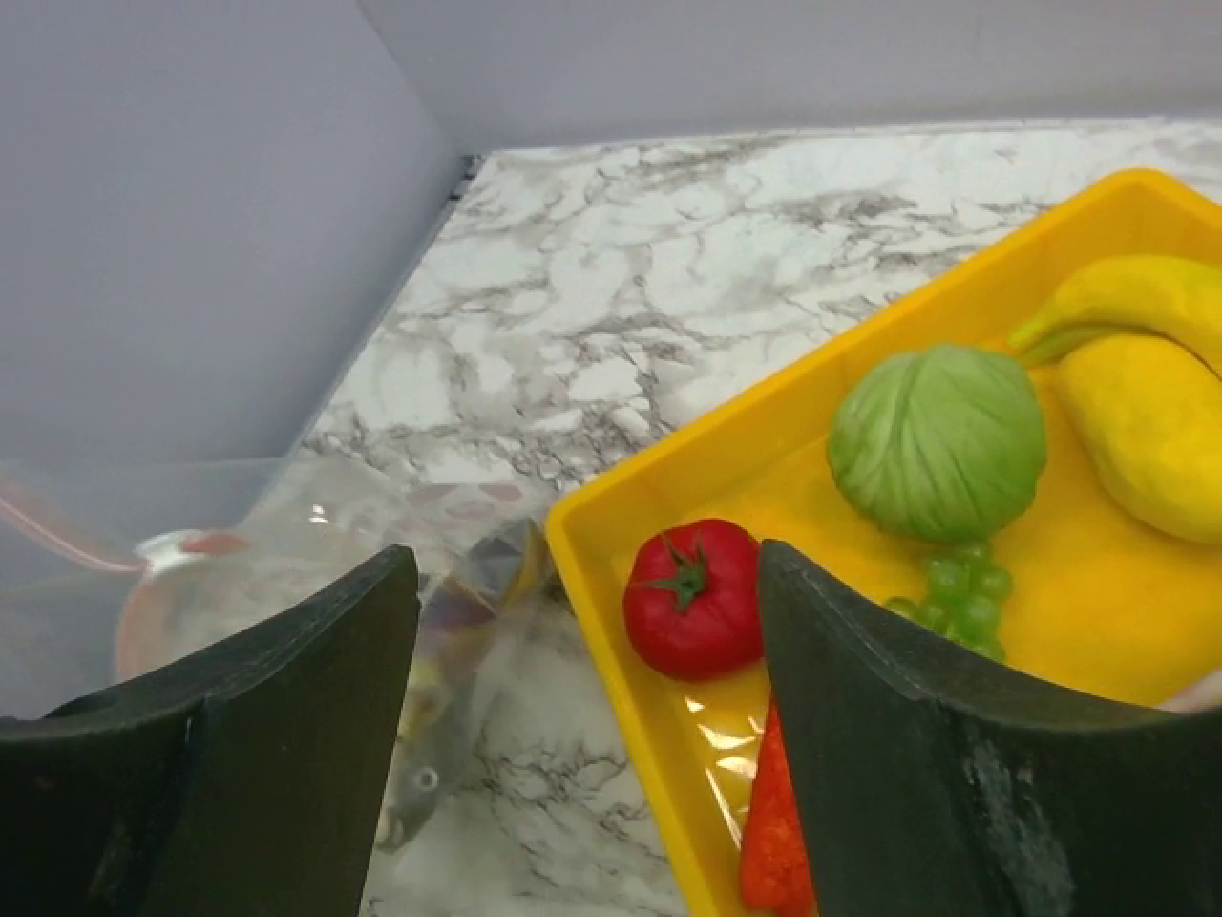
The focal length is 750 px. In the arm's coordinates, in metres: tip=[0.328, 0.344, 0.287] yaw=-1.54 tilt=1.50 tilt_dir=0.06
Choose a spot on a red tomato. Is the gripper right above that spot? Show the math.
Red tomato: at (692, 597)
Spot straight below the gripper: (824, 810)
Gap right in the image: about -0.036 m
Gap up in the image: about 0.085 m
Image right, in the arm's axes = (cos(yaw), sin(yaw)) = (cos(-1.54), sin(-1.54)) = (0.031, -1.000)
Image up, in the arm's axes = (-sin(yaw), cos(yaw)) = (1.000, 0.031)
Move = gap right * image right + gap up * image up = -0.036 * (0.031, -1.000) + 0.085 * (1.000, 0.031) = (0.084, 0.039) m
Target = tip + move = (0.328, 0.344) + (0.084, 0.039) = (0.412, 0.383) m
Length of the move = sqrt(0.084^2 + 0.039^2) = 0.093 m
Lined up (within 0.02 m)? 0.093 >= 0.02, so no
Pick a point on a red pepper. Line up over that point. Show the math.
Red pepper: at (774, 841)
Spot straight below the gripper: (824, 810)
Gap right in the image: about -0.017 m
Gap up in the image: about -0.017 m
Image right, in the arm's axes = (cos(yaw), sin(yaw)) = (cos(-1.54), sin(-1.54)) = (0.031, -1.000)
Image up, in the arm's axes = (-sin(yaw), cos(yaw)) = (1.000, 0.031)
Move = gap right * image right + gap up * image up = -0.017 * (0.031, -1.000) + (-0.017) * (1.000, 0.031) = (-0.018, 0.016) m
Target = tip + move = (0.328, 0.344) + (-0.018, 0.016) = (0.310, 0.360) m
Length of the move = sqrt((-0.018)^2 + 0.016^2) = 0.024 m
Already lined up (within 0.02 m)? 0.024 >= 0.02, so no
